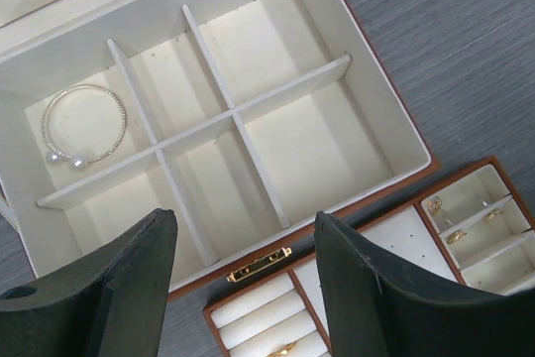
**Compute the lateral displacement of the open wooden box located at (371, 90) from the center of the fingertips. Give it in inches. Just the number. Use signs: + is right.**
+3.1

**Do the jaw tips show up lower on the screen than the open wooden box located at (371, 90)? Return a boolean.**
true

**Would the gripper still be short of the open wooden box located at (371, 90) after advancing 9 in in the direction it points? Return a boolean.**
false

